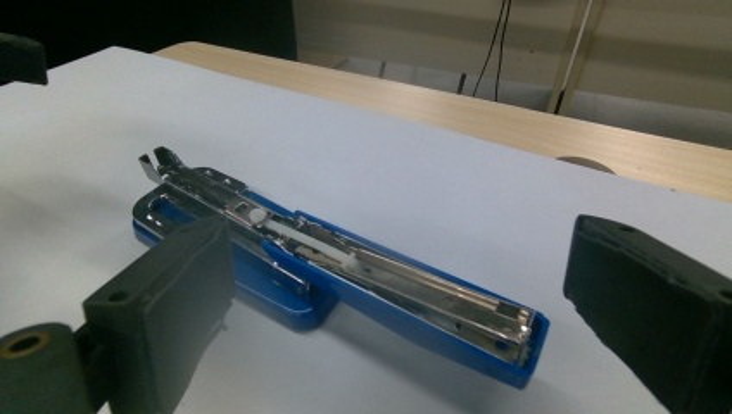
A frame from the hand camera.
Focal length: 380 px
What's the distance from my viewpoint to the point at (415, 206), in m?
0.221 m.
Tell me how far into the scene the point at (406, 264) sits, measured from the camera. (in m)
0.145 m.
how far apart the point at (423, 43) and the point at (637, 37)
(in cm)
64.7 cm.
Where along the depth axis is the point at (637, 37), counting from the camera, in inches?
42.3 in.
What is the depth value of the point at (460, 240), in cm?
19.8 cm.
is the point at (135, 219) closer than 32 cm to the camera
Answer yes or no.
Yes.
